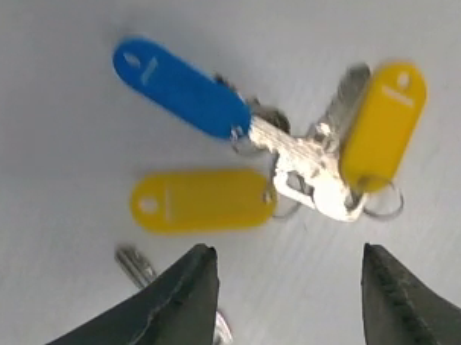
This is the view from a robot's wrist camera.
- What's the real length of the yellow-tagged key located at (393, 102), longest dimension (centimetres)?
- 4.8 centimeters
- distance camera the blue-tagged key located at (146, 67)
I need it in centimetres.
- 18.4 centimeters
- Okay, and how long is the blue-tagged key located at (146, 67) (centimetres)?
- 4.7 centimeters
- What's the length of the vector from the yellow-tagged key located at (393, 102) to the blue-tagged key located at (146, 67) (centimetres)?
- 8.5 centimeters
